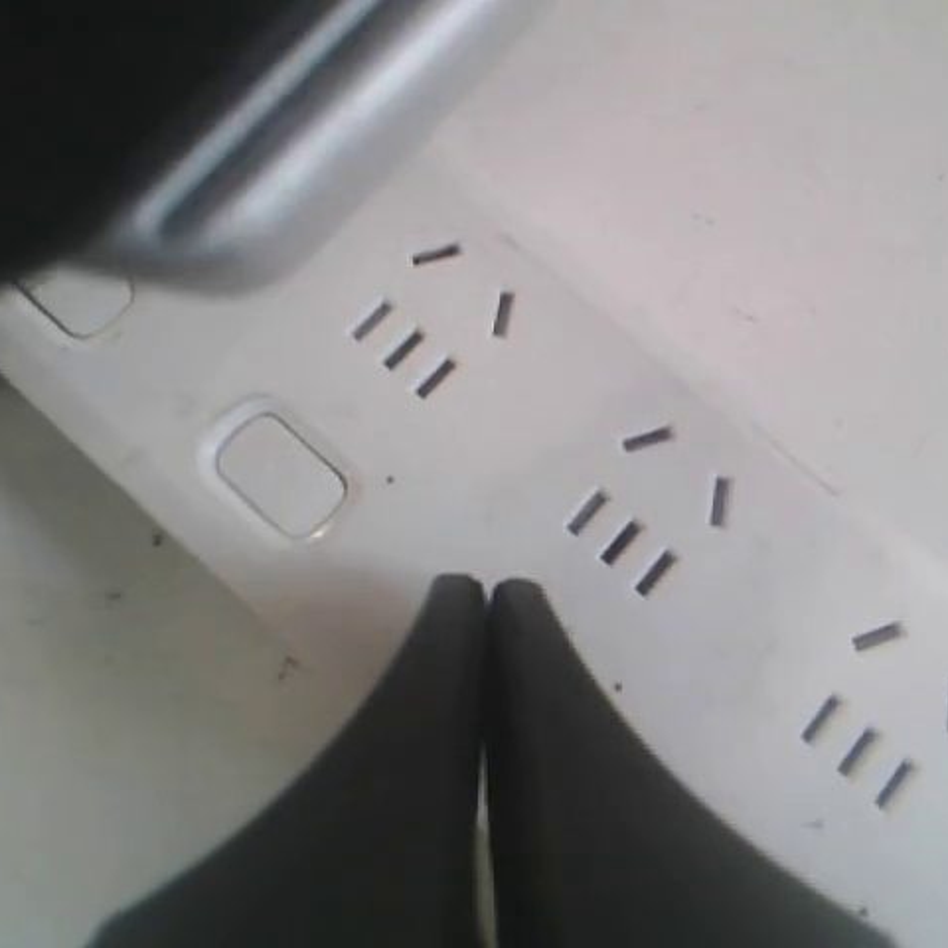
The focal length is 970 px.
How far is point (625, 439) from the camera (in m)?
0.147
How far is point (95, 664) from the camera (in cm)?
14.8
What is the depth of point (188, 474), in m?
0.138
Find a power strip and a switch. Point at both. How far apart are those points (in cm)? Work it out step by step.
Power strip: pixel (520, 455), depth ≈ 14.4 cm
Switch: pixel (277, 473), depth ≈ 13.9 cm
Difference across the image ≈ 3.5 cm
Depth difference = 14.4 - 13.9 = 0.5 cm
Distance = √(difference across the image² + depth difference²) = √(3.5² + 0.5²) = 3.5 cm
